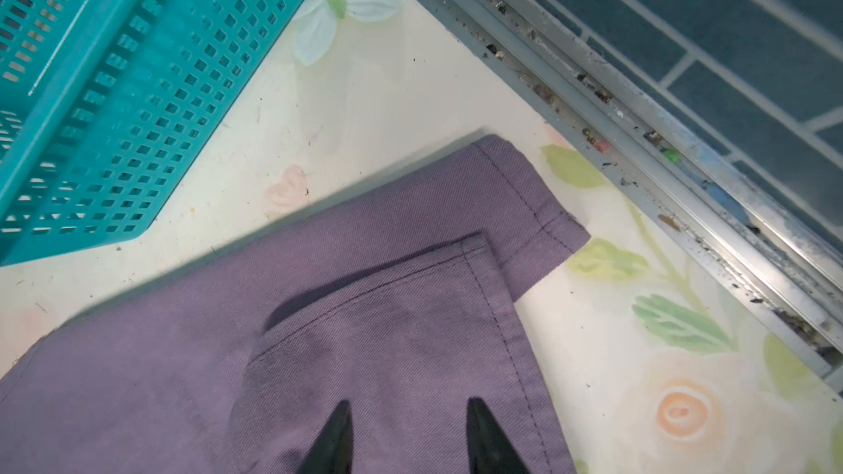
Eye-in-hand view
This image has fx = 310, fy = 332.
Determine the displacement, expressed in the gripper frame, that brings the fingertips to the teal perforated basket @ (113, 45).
left by 14.3 cm, then up by 9.5 cm, then forward by 11.2 cm
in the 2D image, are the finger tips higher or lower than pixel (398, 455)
higher
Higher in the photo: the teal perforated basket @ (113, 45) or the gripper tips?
the teal perforated basket @ (113, 45)
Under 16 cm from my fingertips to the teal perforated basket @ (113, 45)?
no
